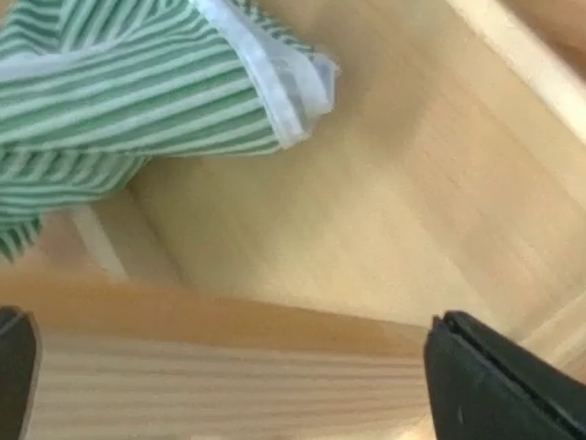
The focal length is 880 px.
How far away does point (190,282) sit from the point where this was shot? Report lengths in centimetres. 49.3 centimetres.
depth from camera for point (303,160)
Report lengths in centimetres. 46.5 centimetres.
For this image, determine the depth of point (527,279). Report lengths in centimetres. 39.2 centimetres.
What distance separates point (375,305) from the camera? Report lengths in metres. 0.430 metres.
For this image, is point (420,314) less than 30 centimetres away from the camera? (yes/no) No.
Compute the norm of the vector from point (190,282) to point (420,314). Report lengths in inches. 5.5 inches.
